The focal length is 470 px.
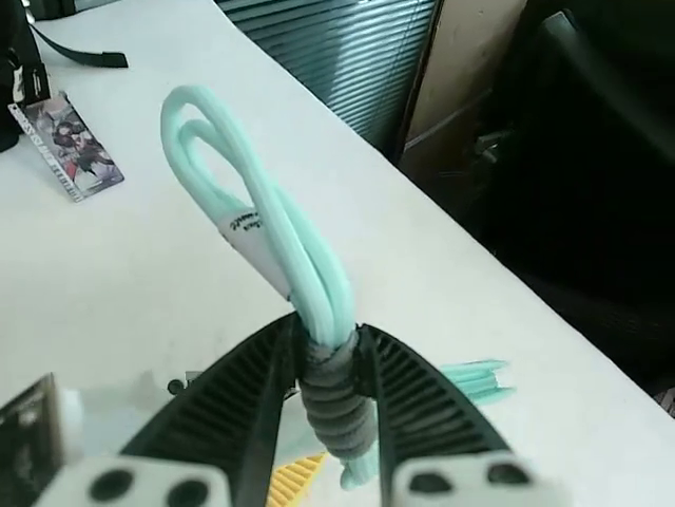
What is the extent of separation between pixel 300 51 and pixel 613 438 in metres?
0.869

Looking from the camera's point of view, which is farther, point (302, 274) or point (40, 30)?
point (40, 30)

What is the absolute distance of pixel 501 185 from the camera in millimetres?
757

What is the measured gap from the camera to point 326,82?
3.624 feet

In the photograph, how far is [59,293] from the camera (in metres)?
0.390

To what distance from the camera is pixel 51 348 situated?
365 millimetres

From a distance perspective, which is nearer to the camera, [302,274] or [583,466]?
[302,274]

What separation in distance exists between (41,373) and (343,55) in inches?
36.79

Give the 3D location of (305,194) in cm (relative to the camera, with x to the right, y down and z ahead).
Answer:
(-4.8, -6.5, 51.8)

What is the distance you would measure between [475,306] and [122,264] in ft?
1.116

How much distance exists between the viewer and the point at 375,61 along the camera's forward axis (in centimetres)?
117.9

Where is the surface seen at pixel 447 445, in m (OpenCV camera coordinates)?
(0.018, 0.035, 0.086)

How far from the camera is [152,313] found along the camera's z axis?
1.317ft

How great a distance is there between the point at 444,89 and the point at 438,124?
4.79 inches

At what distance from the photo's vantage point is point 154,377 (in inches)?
14.68

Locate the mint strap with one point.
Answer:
(254, 211)

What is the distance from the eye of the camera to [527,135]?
2.190 ft

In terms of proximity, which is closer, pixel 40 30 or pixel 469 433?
pixel 469 433
